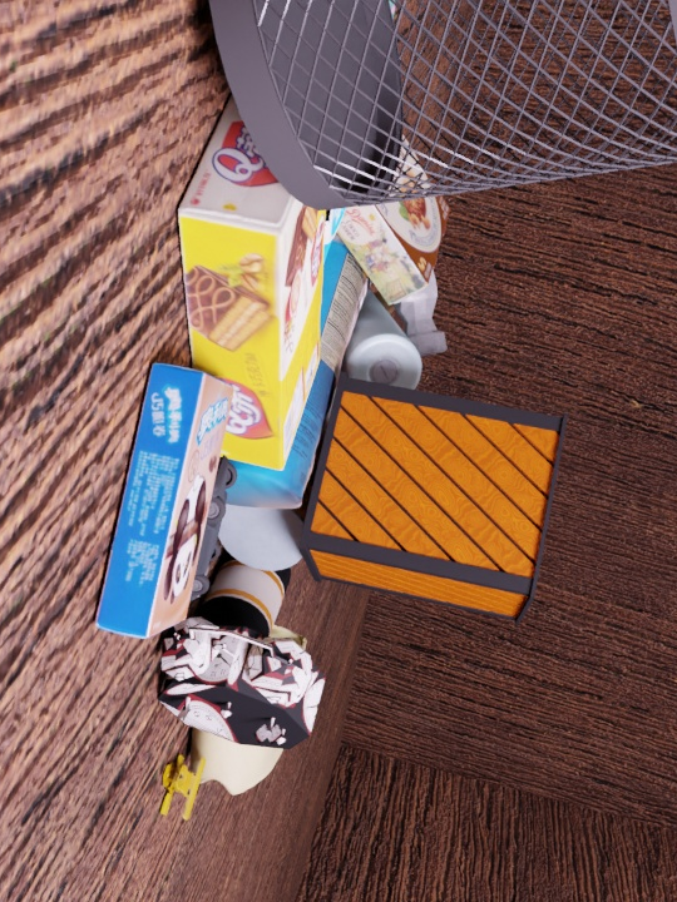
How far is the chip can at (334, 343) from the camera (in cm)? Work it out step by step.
Edge pixels: (340, 241), (255, 508)
Actual size parallel to the image plane ≈ 21.8 cm
Size in the image = sqrt((340 - 255)^2 + (508 - 241)^2) = 280 px
Focal length ≈ 1150 px
Depth = focal length * actual size / size in the image = 1150 * 21.8 / 280 = 89.5 cm
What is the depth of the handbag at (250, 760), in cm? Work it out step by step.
Edge pixels: (299, 637), (196, 774)
Actual size parallel to the image plane ≈ 15.0 cm
Size in the image = sqrt((299 - 196)^2 + (774 - 637)^2) = 171 px
Depth = focal length * actual size / size in the image = 1150 * 15.0 / 171 = 100.9 cm
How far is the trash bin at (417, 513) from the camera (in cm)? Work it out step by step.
Edge pixels: (312, 481), (547, 525)
Actual size parallel to the image plane ≈ 18.9 cm
Size in the image = sqrt((547 - 312)^2 + (525 - 481)^2) = 239 px
Depth = focal length * actual size / size in the image = 1150 * 18.9 / 239 = 90.9 cm
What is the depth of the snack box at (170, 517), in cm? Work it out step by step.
Edge pixels: (194, 370), (135, 637)
Actual size parallel to the image plane ≈ 15.9 cm
Size in the image = sqrt((194 - 135)^2 + (637 - 370)^2) = 273 px
Depth = focal length * actual size / size in the image = 1150 * 15.9 / 273 = 67.0 cm
